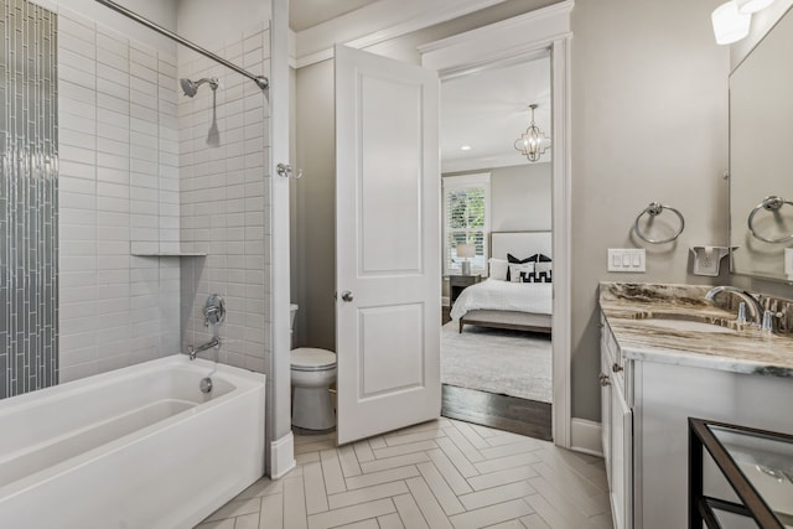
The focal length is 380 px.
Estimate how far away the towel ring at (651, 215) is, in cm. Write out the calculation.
Edges: (633, 224), (685, 224)
True span ≈ 27.1 cm
Span in the image = 685 - 633 = 52 px
Distance from the camera = focal length × true span / span in the image = 380 × 27.1 / 52 = 198.0 cm
